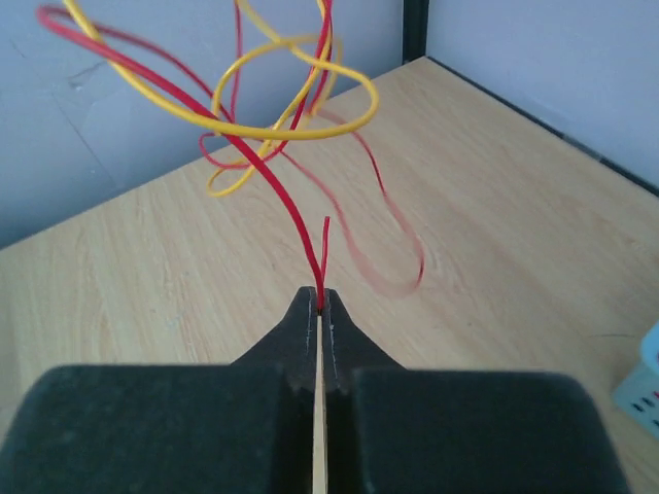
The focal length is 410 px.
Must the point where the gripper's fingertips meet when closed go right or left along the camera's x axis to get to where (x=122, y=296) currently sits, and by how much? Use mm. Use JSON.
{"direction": "left", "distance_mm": 224}

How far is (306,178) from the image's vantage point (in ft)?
1.69

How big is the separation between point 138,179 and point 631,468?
0.65 m

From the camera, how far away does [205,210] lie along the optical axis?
1.653 ft

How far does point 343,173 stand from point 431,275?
18.3 centimetres

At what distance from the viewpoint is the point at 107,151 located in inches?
21.86

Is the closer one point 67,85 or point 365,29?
point 67,85

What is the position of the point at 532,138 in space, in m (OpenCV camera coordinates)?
(0.254, -0.141, 0.507)

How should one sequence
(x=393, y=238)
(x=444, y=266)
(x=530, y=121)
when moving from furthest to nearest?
1. (x=530, y=121)
2. (x=393, y=238)
3. (x=444, y=266)

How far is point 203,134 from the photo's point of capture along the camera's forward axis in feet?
1.99

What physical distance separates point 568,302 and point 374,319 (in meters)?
0.18

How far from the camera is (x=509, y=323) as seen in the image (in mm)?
367

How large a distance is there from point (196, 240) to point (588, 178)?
0.46 metres

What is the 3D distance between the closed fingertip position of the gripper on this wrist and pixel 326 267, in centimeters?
28.2

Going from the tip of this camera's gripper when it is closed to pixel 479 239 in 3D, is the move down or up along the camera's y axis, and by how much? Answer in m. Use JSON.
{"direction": "up", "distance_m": 0.029}

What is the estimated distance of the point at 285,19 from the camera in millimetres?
560

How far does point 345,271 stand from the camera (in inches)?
16.67

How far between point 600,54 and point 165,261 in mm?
546

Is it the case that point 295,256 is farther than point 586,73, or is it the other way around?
point 586,73

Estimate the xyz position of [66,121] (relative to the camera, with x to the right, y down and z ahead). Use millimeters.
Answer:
(-335, -161, 505)

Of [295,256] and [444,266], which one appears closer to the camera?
[444,266]

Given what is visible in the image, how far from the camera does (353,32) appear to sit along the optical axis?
2.061 feet

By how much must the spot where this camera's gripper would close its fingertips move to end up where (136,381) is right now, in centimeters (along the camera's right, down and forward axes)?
(-1.0, -0.7, -11.6)

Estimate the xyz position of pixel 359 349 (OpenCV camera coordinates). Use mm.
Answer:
(6, 22, 88)

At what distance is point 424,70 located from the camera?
24.73 inches

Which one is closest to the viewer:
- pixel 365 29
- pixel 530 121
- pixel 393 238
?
pixel 393 238

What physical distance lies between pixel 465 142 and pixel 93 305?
0.48m
